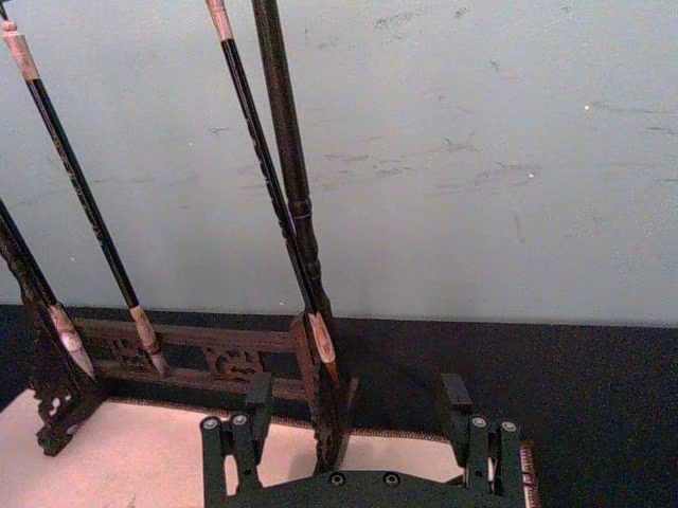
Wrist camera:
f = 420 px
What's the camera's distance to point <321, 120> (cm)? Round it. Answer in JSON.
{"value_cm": 37}
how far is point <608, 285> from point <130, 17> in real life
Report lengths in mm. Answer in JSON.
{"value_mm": 493}
